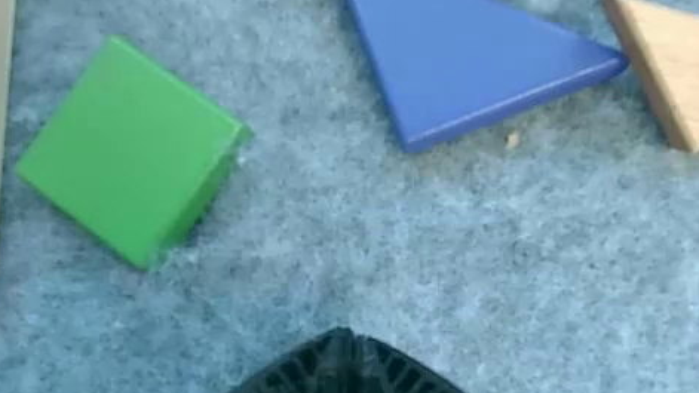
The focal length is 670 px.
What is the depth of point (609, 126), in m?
0.138
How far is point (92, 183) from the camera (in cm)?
13.3
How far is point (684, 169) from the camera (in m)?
0.135
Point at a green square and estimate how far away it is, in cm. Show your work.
Location: (132, 150)
Edge pixels: (61, 102), (207, 208)
Size in pixels = √((207 − 61)² + (208 − 102)²) = 180 px
Physical size ≈ 3.6 cm
Depth = focal length × physical size / size in pixels = 670 × 3.6 / 180 = 13.4 cm
